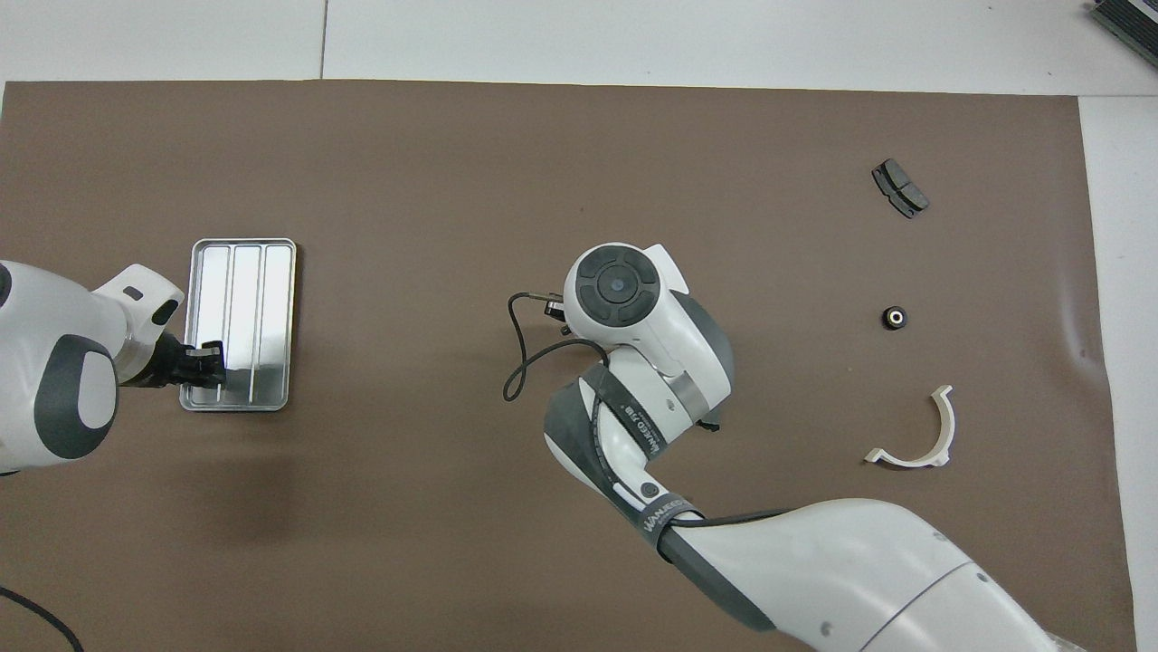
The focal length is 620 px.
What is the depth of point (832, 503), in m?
0.419
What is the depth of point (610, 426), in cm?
52.0
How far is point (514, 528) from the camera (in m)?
0.845
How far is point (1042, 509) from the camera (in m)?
0.853
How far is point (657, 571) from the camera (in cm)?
83.9
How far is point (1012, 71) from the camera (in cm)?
93.5
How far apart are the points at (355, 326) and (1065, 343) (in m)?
1.011
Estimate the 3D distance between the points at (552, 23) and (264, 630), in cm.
94.9
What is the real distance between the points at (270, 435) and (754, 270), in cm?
71.5
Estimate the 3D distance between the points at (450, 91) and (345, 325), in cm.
38.1
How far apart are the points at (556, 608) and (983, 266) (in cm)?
77.0
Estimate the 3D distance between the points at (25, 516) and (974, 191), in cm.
139.5
